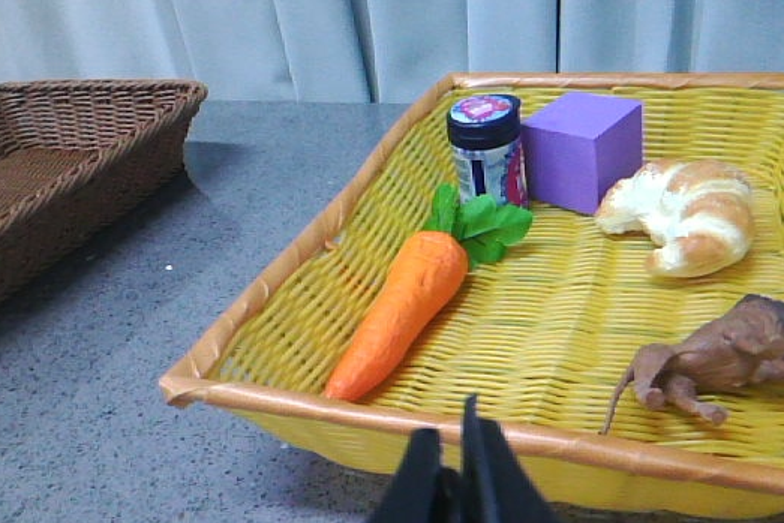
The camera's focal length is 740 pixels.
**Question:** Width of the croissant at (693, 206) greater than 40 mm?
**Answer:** yes

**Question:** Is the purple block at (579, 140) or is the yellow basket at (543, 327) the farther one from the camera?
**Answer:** purple block

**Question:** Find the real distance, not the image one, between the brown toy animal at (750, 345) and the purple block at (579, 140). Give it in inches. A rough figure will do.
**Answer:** 8

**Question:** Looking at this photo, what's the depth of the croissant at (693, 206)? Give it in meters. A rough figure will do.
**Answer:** 0.43

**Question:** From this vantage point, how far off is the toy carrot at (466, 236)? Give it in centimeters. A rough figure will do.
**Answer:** 46

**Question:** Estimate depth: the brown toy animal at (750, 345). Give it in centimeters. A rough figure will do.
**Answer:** 33

